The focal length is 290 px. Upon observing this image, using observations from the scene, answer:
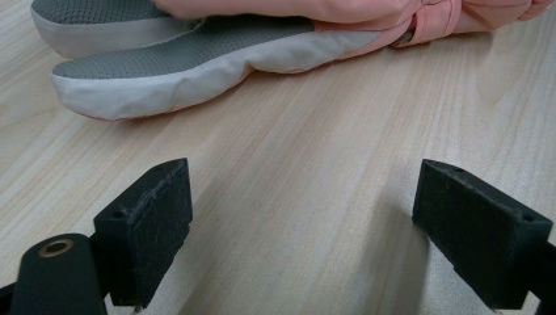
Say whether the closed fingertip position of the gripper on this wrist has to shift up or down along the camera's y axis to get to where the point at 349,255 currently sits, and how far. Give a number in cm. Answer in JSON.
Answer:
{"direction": "down", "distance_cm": 2.6}

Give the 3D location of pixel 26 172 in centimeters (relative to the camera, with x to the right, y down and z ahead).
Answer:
(-9.9, 0.6, 11.1)

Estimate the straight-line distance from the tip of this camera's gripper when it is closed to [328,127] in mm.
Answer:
25

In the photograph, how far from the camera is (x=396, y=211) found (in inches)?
4.13

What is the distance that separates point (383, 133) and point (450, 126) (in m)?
0.030

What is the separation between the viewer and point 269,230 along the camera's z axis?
0.102 m

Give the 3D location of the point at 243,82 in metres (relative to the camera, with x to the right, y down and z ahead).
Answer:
(-0.016, -0.035, 0.133)

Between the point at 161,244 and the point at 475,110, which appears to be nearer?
the point at 161,244

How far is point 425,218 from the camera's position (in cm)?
8.5

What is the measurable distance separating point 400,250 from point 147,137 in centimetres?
10.7

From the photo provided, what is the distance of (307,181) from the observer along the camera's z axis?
11.0 cm

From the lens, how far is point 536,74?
0.137m

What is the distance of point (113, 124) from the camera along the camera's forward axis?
0.400 ft

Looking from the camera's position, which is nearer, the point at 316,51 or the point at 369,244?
the point at 369,244

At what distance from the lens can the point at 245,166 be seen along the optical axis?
4.45 inches

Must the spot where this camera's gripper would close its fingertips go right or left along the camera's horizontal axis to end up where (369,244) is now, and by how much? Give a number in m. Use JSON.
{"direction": "right", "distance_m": 0.022}

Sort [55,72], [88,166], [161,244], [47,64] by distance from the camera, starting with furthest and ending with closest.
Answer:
[47,64]
[88,166]
[55,72]
[161,244]

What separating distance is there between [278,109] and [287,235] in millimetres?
55

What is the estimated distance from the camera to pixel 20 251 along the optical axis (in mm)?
97

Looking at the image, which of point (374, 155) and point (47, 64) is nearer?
point (374, 155)

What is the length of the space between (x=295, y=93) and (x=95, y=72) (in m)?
0.078

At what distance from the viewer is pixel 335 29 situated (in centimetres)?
12.1

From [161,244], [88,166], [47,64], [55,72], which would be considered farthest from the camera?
[47,64]

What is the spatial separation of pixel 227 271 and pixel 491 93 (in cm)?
13.9

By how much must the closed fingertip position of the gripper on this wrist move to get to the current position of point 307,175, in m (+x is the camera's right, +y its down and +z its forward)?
(0.002, -0.001, -0.002)

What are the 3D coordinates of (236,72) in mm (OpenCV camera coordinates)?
(-17, -34, 114)
